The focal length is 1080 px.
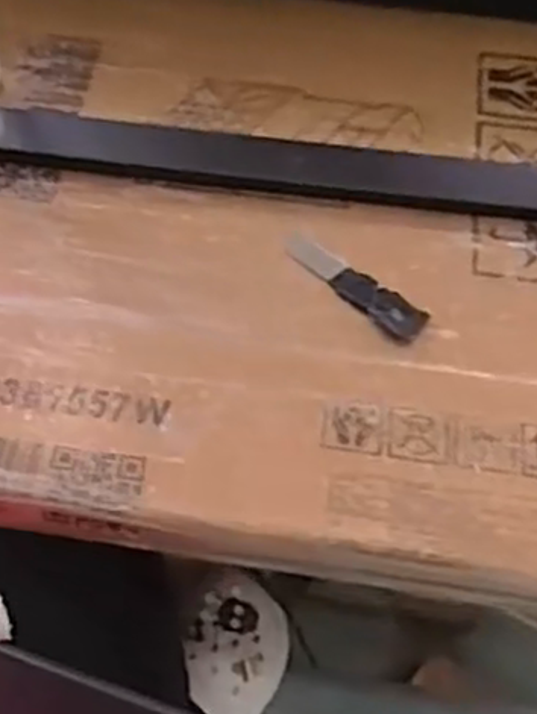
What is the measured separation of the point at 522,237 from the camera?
0.66 m

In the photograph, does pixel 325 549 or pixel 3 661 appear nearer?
pixel 3 661

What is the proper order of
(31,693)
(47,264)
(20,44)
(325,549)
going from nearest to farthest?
(31,693)
(325,549)
(47,264)
(20,44)

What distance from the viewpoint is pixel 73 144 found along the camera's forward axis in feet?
2.15

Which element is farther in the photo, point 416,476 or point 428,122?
point 428,122

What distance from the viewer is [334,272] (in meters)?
0.63

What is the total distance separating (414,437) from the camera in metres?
0.59

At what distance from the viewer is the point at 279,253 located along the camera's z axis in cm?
63.8

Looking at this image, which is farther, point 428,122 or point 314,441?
point 428,122

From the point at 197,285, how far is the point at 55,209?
101mm

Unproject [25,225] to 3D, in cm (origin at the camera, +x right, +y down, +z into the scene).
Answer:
(-14.6, -7.9, 63.6)

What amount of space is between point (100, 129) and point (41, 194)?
0.06 meters

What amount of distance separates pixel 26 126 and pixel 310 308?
21.3 cm

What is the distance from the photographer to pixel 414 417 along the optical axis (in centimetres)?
59.8

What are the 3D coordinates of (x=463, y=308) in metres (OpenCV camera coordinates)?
(0.112, -0.028, 0.634)

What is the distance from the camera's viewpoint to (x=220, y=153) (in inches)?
26.14

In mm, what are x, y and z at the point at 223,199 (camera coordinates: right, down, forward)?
(-27, -97, 658)

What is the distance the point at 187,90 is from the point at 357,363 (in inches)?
8.67

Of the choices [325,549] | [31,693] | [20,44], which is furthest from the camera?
[20,44]

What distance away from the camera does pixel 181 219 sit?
2.141 ft

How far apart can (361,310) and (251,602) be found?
16.88 inches

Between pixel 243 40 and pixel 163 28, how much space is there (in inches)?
2.18

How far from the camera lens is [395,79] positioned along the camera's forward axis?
709mm
